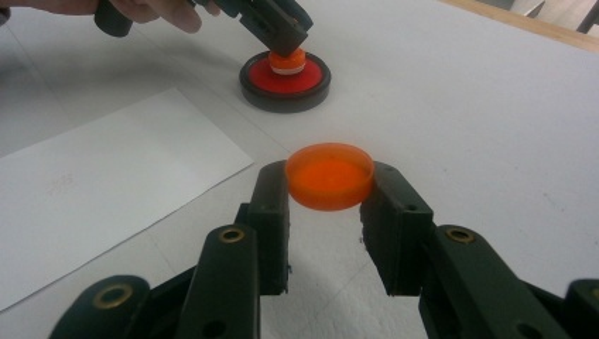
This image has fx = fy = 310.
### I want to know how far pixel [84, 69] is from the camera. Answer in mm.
253 millimeters or so.

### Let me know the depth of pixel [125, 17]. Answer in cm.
Its depth is about 22.5 centimeters.

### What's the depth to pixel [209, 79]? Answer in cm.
Looks like 24.6 centimeters.

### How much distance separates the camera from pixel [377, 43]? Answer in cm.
28.9 centimeters from the camera.

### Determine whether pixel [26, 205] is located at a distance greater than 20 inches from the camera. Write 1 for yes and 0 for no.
0

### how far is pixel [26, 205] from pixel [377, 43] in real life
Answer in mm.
I get 290 millimeters.

